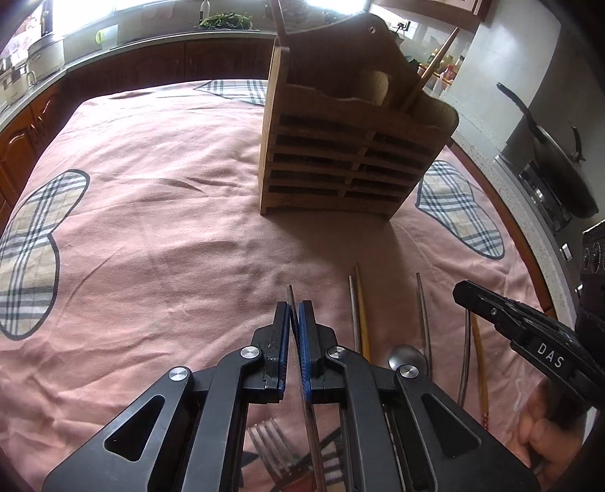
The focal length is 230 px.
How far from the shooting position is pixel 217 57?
32.20 inches

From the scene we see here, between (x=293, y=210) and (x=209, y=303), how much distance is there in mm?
111

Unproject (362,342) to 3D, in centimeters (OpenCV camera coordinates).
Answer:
(5.1, 6.7, 15.2)

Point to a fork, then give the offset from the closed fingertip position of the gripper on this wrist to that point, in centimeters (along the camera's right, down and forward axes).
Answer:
[270,449], offset (-1.2, 8.9, -2.6)

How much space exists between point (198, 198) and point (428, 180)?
1.049ft

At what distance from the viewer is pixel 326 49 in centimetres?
13.1

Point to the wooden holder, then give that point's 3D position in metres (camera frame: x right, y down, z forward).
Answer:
(340,162), at (0.038, -0.065, 0.167)

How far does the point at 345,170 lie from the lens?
0.569 feet

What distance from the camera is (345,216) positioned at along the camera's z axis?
22.1 cm

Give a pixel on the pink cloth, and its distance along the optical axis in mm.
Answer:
[151,245], 161 mm

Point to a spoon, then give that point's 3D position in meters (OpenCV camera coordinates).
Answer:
(407, 356), at (0.091, 0.085, 0.153)

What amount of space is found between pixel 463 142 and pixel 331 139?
478mm

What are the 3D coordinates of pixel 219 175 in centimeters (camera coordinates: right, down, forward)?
(-7.1, -7.2, 21.8)

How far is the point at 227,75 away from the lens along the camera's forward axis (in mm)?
925

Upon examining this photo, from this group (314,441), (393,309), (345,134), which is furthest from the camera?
(393,309)

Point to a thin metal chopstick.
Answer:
(289, 293)

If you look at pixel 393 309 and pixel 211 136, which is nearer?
pixel 393 309

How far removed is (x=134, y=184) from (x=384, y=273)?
255 millimetres

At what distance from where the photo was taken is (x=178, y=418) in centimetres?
4.9

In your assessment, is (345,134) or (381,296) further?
(381,296)

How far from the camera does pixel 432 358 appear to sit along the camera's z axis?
15.5 cm

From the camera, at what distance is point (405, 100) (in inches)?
6.54
